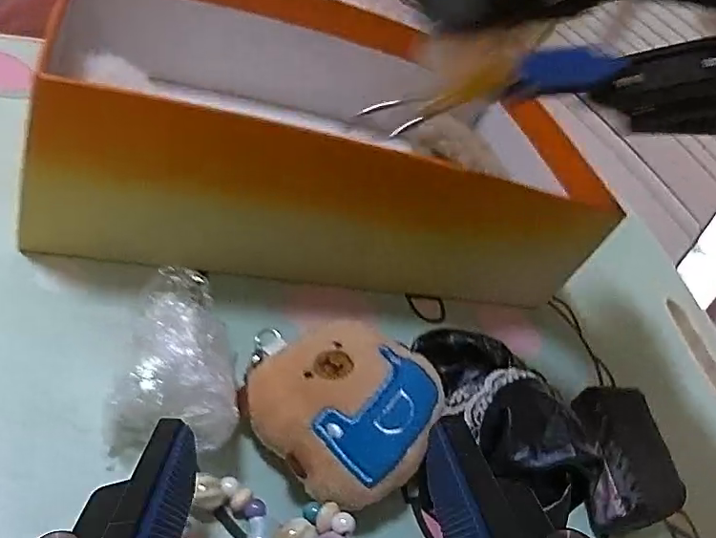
Measured side to side, is the tan plush toy at [346, 404] larger than 0.02 meters? True or false? true
Measure the straight-line distance from the tan plush toy at [346, 404] to the orange box at [234, 166]. Report lengths in metres. Round it. Leave out the unit. 0.07
What depth does the camera see the tan plush toy at [346, 404] at (metres)? Round it. Leave out the unit. 0.15
Let me know the depth of the orange box at [234, 166]. Report lengths in metres. Round it. Leave out the unit. 0.17
